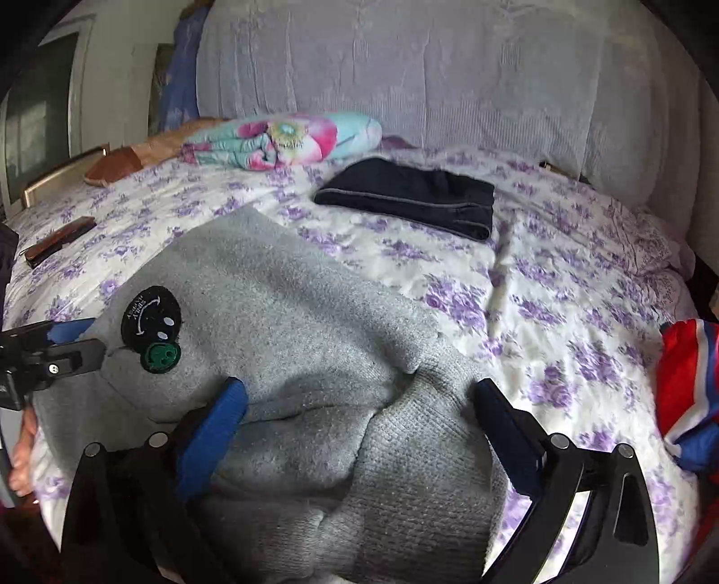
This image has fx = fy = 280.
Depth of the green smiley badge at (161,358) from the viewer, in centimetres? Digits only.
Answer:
9.6
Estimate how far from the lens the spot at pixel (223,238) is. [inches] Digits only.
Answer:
5.7
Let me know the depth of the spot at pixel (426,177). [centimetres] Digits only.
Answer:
44.8
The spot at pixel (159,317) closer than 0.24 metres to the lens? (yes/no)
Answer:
Yes
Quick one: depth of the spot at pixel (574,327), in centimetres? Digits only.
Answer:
23.0
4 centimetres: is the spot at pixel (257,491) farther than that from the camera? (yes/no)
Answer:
Yes
